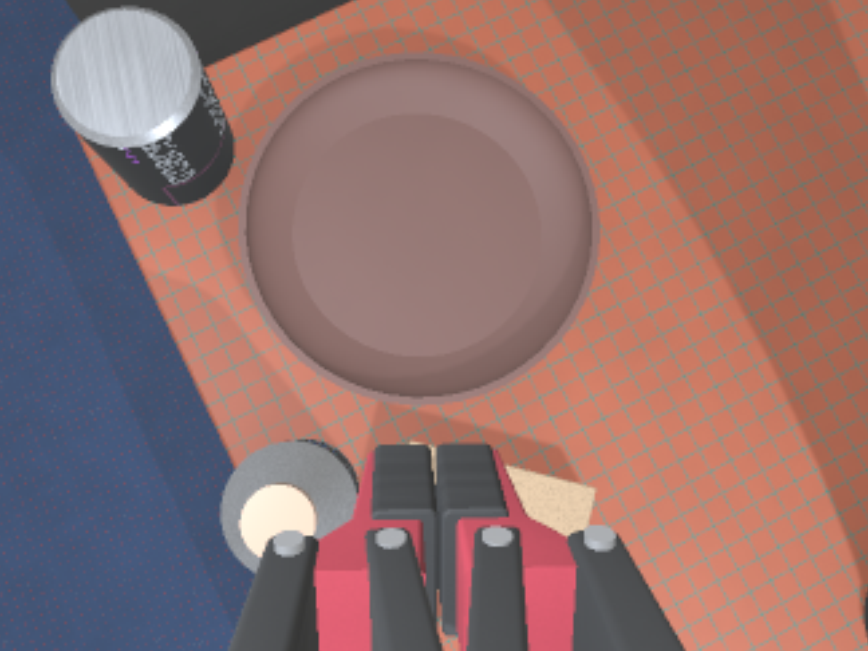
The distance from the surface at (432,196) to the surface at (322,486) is 0.22 m.
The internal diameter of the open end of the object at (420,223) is 0.21 m.
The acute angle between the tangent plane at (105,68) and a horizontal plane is 0 deg.
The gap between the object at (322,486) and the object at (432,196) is 0.03 m.
